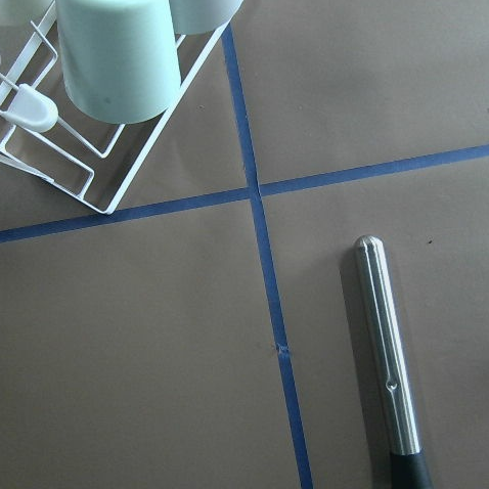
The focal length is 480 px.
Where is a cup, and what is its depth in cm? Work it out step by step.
Pixel: (119, 53)
Edge pixels: (63, 64), (176, 51)
Span in the image = sqrt((176 - 63)**2 + (64 - 51)**2) = 114 px
Real span ~ 6.7 cm
Depth = focal length * real span / span in the image = 480 * 6.7 / 114 = 28.2 cm
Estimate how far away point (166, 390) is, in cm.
39.4
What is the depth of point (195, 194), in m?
0.40
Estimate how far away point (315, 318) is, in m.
0.40
